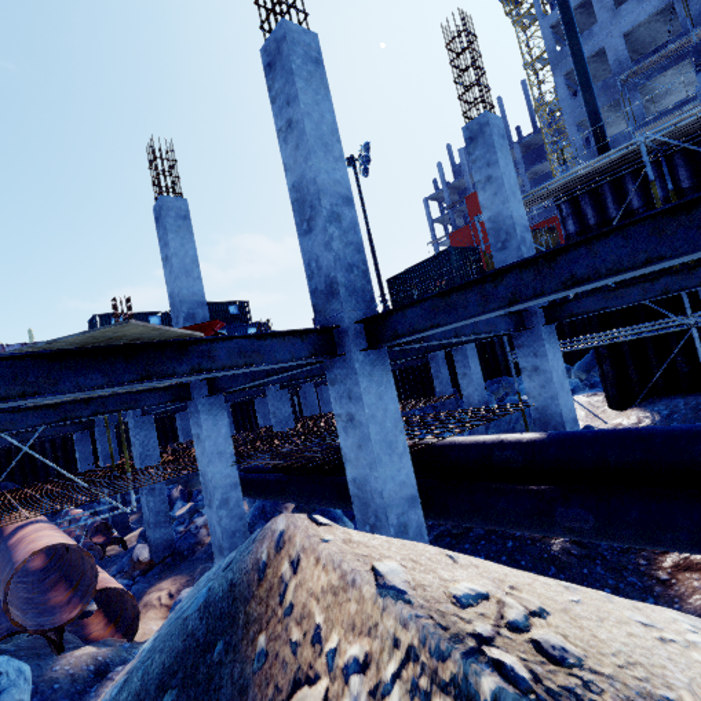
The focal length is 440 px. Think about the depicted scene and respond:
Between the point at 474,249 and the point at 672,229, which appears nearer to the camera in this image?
the point at 672,229

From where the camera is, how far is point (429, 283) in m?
27.5

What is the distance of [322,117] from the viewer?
5.92 m

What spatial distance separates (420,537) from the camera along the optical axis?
5566 millimetres

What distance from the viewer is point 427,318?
4901mm

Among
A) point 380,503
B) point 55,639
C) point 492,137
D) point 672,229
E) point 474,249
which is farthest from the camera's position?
point 474,249

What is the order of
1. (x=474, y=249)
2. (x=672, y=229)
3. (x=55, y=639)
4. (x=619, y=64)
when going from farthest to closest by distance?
1. (x=619, y=64)
2. (x=474, y=249)
3. (x=55, y=639)
4. (x=672, y=229)

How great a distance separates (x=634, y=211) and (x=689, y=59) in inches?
1078

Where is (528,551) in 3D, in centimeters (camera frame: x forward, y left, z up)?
(744, -290, -331)

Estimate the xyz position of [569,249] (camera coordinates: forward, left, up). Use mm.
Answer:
(3780, -1806, 840)

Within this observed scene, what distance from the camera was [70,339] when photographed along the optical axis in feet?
10.7

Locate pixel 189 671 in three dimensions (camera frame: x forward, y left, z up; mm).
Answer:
(1502, 566, -1117)

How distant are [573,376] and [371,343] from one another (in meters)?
14.7

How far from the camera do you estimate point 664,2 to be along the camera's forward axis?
29.7m

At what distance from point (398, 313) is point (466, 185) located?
227 ft

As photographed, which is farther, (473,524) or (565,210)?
(565,210)

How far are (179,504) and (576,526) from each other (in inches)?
670

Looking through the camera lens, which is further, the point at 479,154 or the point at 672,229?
the point at 479,154

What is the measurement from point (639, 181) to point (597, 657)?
42.0ft

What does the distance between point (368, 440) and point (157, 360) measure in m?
2.61

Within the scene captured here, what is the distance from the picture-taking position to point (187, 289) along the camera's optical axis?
30.9 ft

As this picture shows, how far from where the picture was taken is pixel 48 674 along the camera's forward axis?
571cm

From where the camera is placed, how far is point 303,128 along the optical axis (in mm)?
5691
